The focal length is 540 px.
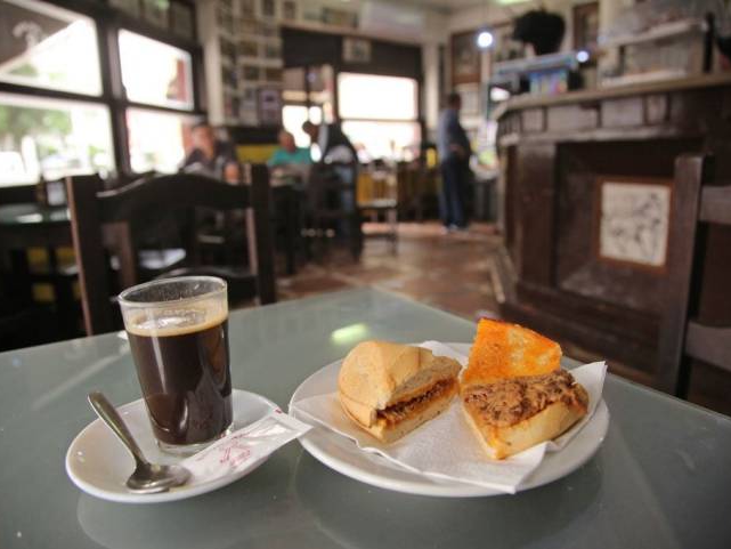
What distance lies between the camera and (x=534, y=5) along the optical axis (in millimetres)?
7949

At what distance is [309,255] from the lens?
19.5 ft

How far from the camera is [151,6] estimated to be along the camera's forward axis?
5.61 metres

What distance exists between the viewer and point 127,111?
5259 millimetres

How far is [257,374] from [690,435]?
57 cm

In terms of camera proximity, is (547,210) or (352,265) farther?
(352,265)

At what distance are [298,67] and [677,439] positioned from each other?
8556mm

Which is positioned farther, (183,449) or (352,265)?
(352,265)

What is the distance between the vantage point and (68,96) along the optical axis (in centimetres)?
448

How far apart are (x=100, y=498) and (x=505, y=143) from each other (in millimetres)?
3662

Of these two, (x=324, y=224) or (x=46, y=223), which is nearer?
(x=46, y=223)

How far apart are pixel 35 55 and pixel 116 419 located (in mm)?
4629

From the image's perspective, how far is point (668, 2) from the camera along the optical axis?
3.54 meters

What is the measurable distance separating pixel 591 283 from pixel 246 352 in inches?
94.4

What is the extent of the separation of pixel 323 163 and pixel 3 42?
2.79m

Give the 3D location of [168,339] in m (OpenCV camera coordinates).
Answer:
(-0.22, 0.07, 0.60)

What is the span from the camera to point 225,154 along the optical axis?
19.6 ft

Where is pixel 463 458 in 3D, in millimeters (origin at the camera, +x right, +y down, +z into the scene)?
(94, 176, 521)

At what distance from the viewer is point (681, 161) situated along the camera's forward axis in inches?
39.6

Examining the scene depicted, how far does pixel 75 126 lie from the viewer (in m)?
4.74

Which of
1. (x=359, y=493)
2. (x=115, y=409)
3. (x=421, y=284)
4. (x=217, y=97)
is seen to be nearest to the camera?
(x=359, y=493)

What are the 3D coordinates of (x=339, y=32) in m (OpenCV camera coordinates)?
(-0.43, -3.90, 8.71)

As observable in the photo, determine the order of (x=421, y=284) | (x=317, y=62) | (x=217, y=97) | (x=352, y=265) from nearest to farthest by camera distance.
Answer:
(x=421, y=284), (x=352, y=265), (x=217, y=97), (x=317, y=62)
